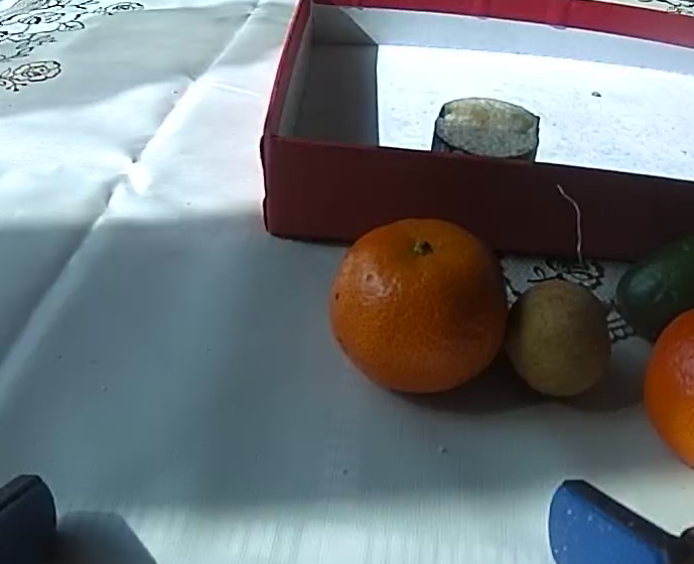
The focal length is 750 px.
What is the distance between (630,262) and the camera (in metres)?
0.236

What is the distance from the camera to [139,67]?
35.3 centimetres

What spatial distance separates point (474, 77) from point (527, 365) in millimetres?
206

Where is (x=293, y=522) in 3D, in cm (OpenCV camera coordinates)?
(-1.1, 5.1, 15.3)

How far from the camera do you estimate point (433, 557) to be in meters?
0.148

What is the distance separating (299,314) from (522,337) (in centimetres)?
6.3

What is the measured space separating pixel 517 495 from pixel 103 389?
0.341ft

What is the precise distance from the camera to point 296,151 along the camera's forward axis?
21.6 cm

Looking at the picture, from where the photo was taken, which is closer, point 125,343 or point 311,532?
point 311,532

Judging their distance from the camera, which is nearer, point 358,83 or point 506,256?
point 506,256

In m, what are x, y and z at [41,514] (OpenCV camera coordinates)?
(-0.059, 0.045, 0.133)

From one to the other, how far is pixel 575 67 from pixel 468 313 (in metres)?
0.245

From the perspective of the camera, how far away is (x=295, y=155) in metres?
0.217

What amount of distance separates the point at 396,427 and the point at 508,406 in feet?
0.098

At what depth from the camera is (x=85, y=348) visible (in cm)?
19.2

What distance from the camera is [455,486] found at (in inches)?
6.43

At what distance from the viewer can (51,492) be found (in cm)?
15.4

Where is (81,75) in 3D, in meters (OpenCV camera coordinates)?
(-0.129, -0.103, 0.344)

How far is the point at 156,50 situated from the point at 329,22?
0.091m

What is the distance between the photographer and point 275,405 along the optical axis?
181 mm

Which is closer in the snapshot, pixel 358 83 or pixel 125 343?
pixel 125 343

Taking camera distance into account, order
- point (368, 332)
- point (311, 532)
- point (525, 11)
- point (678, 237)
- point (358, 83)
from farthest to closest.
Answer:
point (525, 11) → point (358, 83) → point (678, 237) → point (368, 332) → point (311, 532)

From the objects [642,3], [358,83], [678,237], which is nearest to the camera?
[678,237]
